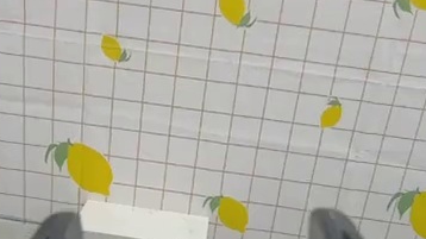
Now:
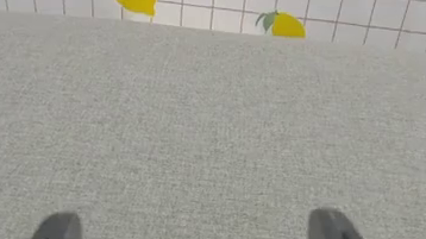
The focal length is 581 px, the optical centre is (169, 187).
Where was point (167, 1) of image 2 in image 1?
[121, 183]
